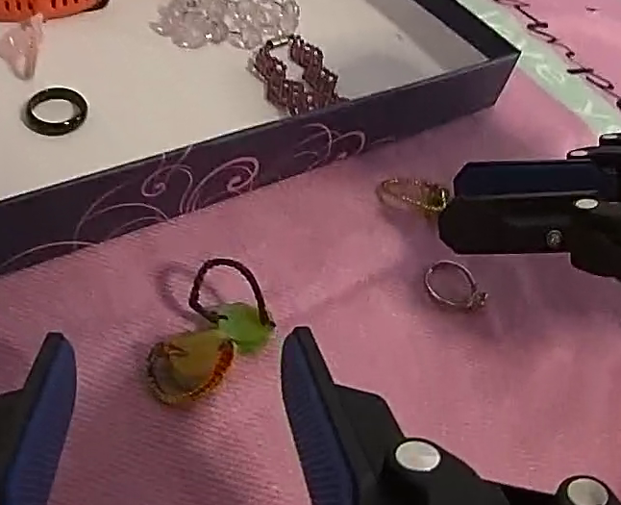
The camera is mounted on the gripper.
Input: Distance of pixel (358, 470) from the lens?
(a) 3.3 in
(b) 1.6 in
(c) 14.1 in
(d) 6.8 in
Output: (a) 3.3 in
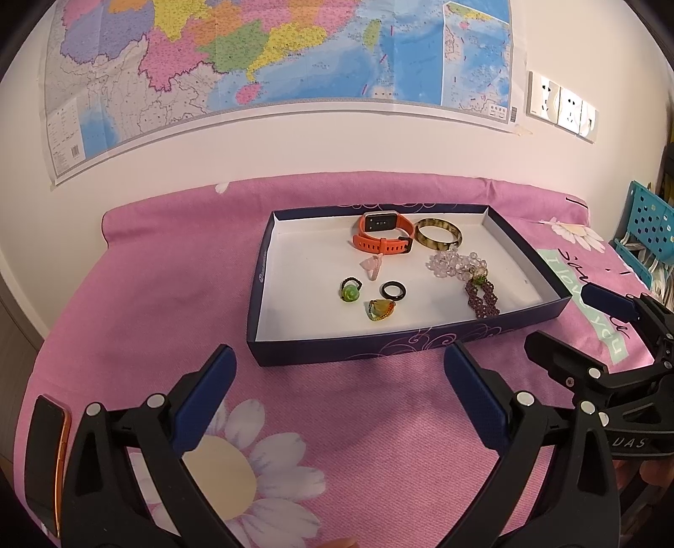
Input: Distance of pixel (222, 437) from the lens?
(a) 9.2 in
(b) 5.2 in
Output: (b) 5.2 in
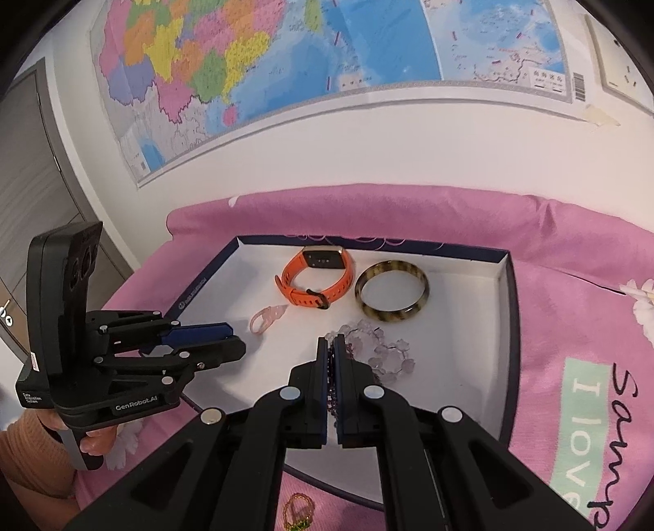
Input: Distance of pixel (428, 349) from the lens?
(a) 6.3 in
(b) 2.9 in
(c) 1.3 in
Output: (a) 6.3 in
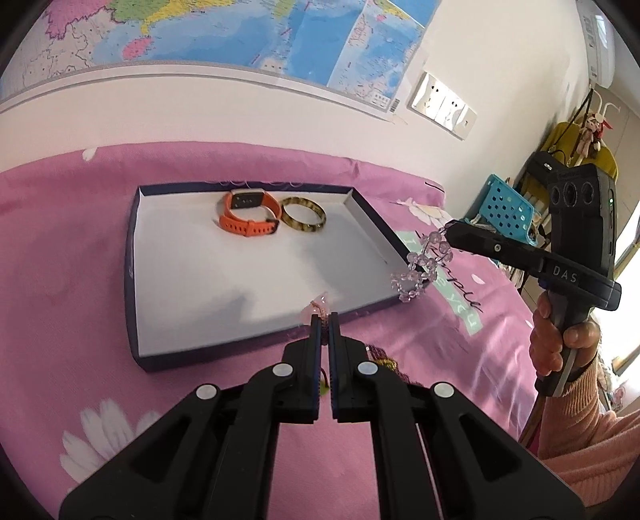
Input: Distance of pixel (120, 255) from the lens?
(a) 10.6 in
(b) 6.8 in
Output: (b) 6.8 in
